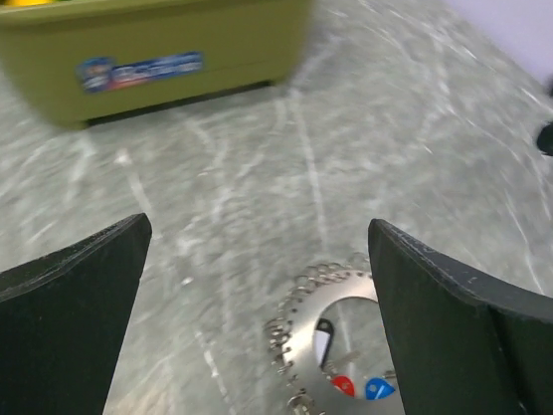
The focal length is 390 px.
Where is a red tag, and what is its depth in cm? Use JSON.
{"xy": [341, 382], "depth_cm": 32.9}
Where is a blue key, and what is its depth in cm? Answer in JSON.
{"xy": [377, 389], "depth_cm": 32.9}
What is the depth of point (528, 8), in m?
0.611
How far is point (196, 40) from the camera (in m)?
0.392
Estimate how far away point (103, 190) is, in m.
0.408
